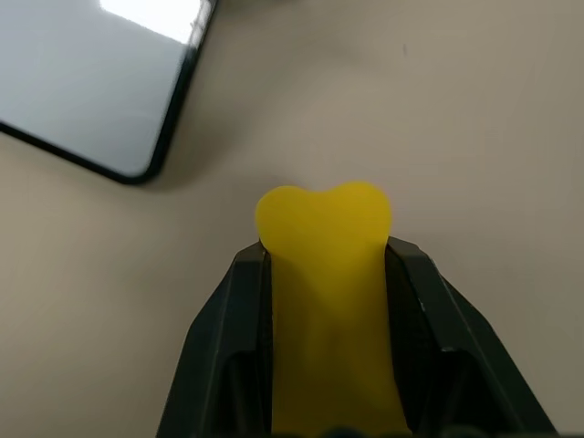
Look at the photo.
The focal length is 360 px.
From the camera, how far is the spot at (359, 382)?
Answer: 78 millimetres
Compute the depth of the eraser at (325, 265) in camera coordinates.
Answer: 84 millimetres
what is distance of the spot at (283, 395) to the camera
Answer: 78 millimetres
